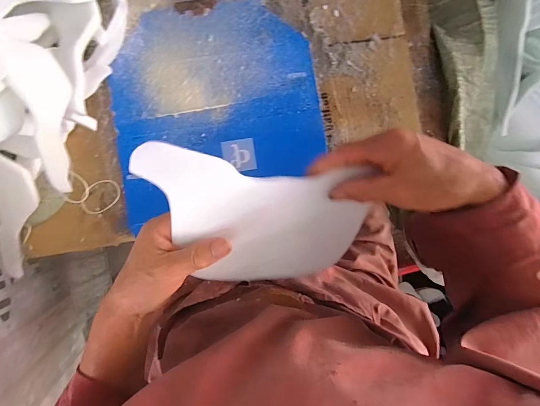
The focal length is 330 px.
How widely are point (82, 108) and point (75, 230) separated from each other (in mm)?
172

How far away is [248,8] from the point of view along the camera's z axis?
48.6 cm

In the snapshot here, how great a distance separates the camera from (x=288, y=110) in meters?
0.484

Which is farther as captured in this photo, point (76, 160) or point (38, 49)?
point (76, 160)

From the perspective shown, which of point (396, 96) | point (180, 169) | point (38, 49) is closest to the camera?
point (180, 169)

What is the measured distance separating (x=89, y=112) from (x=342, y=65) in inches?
14.71

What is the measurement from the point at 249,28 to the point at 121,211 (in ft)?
1.065

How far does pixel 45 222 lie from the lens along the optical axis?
44.5 centimetres

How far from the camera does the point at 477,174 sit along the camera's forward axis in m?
0.277

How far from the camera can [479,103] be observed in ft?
1.858

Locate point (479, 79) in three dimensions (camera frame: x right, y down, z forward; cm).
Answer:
(32.8, -19.2, 53.2)

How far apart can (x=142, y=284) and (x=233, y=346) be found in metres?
0.097

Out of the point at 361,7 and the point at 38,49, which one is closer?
the point at 38,49

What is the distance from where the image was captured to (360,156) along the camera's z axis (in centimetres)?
29.6

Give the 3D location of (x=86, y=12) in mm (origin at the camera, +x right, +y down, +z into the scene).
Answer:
(-228, -236, 400)

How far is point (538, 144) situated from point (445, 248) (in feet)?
1.740

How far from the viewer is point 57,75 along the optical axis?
0.369 meters

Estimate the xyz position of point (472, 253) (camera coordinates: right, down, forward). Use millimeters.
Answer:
(188, 47, 311)

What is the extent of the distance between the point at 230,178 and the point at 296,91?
0.867ft

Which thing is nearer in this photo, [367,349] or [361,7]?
[367,349]

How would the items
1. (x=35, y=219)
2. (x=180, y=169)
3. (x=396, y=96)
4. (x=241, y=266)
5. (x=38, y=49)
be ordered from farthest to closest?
1. (x=396, y=96)
2. (x=35, y=219)
3. (x=38, y=49)
4. (x=241, y=266)
5. (x=180, y=169)

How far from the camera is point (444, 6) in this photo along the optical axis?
0.536 meters

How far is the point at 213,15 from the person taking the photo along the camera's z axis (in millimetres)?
477
